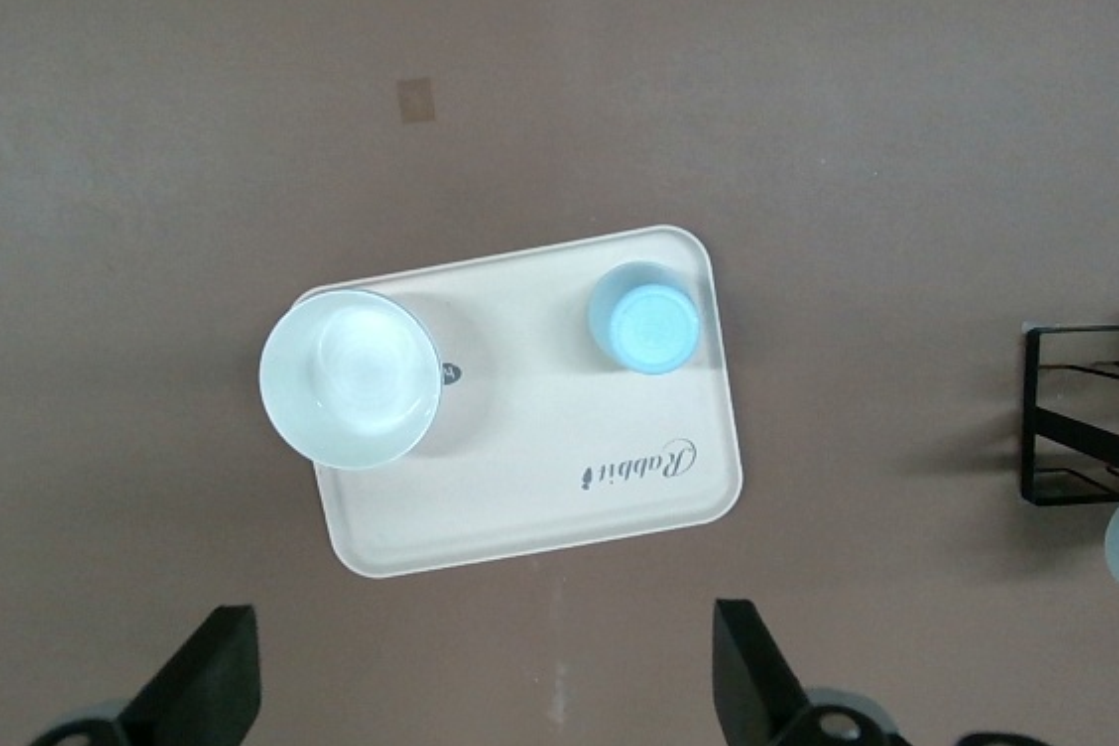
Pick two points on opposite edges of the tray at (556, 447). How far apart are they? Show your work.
True size ≈ 22.1 cm
Opposite edges: (494, 257), (543, 550)
Apparent size = √((543 − 494)² + (550 − 257)²) = 297 px
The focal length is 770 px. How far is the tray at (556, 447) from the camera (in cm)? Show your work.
Distance from the camera = focal length × true size / apparent size = 770 × 22.1 / 297 = 57.3 cm
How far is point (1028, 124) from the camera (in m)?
0.534
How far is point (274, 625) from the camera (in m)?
0.586
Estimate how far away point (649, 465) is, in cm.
56.6
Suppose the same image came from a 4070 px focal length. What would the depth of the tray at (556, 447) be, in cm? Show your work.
Distance from the camera = focal length × true size / apparent size = 4070 × 22.1 / 297 = 302.9 cm
